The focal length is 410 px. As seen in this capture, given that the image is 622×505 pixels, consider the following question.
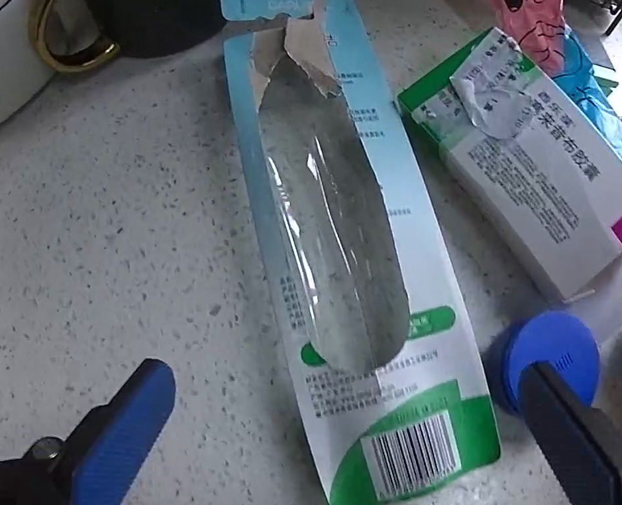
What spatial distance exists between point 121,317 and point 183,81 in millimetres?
116

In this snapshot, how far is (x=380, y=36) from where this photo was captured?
19.4cm

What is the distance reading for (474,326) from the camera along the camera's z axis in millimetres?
155

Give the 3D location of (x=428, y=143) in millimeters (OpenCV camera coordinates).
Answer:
(49, -46, 163)

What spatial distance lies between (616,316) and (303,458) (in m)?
0.140

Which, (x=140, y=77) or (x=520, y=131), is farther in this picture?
(x=140, y=77)

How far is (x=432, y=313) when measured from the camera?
140 millimetres

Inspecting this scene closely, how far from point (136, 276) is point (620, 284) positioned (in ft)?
0.664

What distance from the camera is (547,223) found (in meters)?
0.134

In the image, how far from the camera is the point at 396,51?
0.191 metres

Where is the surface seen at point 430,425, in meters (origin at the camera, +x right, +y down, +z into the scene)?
(0.040, 0.060, 0.127)

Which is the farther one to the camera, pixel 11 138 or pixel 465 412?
pixel 11 138

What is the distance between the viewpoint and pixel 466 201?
170 mm

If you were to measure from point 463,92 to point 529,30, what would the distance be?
3.05 inches

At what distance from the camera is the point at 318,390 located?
0.135 meters

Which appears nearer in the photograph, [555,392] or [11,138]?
[555,392]

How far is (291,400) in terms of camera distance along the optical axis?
0.146 m

